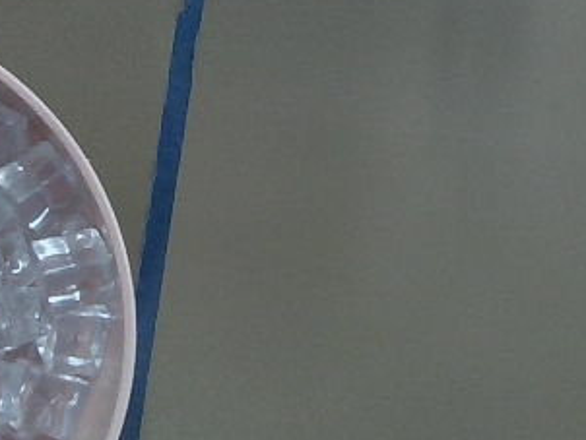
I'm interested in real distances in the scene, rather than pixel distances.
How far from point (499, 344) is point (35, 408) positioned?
189 mm

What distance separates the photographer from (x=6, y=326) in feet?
1.029

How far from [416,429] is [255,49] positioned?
17.2cm

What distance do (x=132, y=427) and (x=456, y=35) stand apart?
0.210m

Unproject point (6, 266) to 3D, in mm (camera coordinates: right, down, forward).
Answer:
(-99, 16, 309)

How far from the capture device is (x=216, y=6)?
0.363 meters

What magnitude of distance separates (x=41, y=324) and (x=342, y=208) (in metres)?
0.131

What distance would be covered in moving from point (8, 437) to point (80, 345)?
0.043m

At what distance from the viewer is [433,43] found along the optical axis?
1.219 ft

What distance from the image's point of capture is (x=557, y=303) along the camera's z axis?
1.264 feet

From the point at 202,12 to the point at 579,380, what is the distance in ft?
0.723

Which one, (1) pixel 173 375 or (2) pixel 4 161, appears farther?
(1) pixel 173 375

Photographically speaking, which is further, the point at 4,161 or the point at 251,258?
the point at 251,258

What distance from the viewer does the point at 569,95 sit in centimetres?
37.8

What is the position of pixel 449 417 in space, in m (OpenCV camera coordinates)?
(0.065, 0.082, 0.385)

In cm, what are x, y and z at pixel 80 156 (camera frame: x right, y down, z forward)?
(-6.4, -1.9, 26.9)

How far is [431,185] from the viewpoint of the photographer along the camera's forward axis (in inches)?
14.83

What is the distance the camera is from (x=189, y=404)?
37.5cm

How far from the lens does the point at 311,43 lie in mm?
367

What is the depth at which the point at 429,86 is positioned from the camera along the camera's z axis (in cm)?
37.3

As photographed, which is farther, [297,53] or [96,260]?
[297,53]
